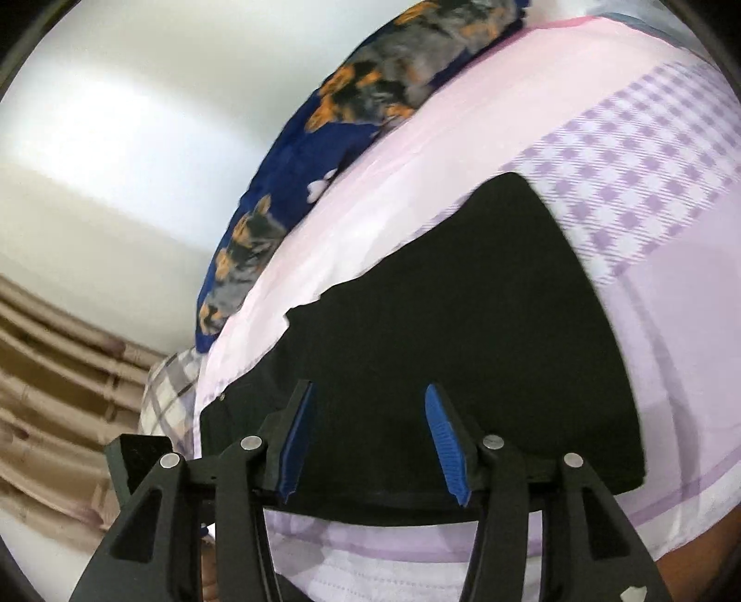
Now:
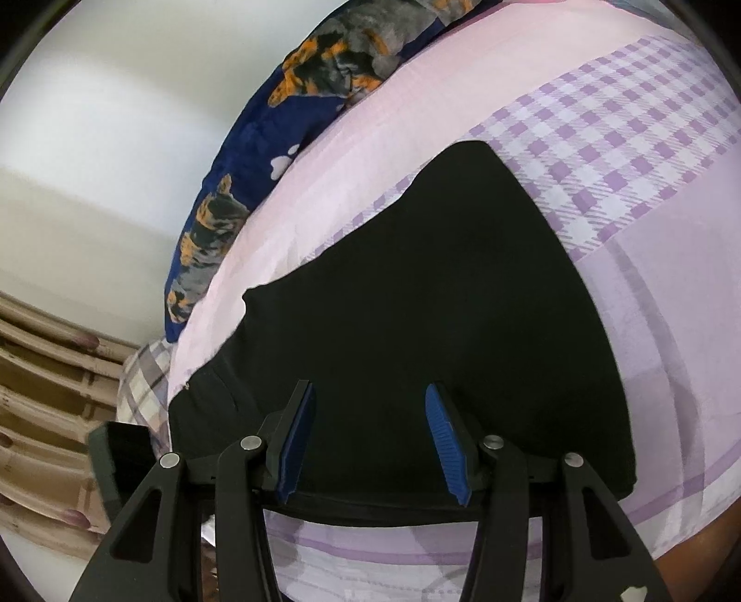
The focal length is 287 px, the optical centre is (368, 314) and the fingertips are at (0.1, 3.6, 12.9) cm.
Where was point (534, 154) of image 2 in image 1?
[559, 194]
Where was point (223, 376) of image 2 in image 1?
[263, 389]
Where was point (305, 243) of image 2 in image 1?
[346, 266]
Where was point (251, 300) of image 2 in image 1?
[293, 318]
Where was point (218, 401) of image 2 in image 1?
[256, 412]
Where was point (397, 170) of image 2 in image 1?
[435, 200]
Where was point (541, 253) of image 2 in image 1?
[563, 287]
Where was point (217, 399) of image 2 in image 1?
[256, 410]
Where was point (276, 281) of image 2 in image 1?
[318, 301]
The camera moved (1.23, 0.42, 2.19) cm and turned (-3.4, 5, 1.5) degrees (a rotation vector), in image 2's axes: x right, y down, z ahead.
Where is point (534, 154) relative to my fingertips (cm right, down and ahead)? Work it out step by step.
Match in image 1: (559, 194)
Lens distortion: too large to triangulate
Depth by eye ≈ 13.7 cm
Right of the camera ≈ 10.5 cm
Down from the camera ≈ -10.0 cm
Offset = (right, down, depth) − fingertips = (10.5, -10.0, 13.7) − (0.1, 3.6, 12.9) = (10.4, -13.6, 0.8) cm
Between the fingers? no
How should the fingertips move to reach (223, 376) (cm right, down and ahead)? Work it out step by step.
Match in image 1: (263, 389)
Lens distortion: too large to triangulate
Depth by eye ≈ 30.3 cm
Right of the camera ≈ -17.1 cm
Down from the camera ≈ 7.4 cm
Offset = (right, down, depth) − fingertips = (-17.1, 7.4, 30.3) − (0.1, 3.6, 12.9) = (-17.2, 3.8, 17.4) cm
Between the fingers? no
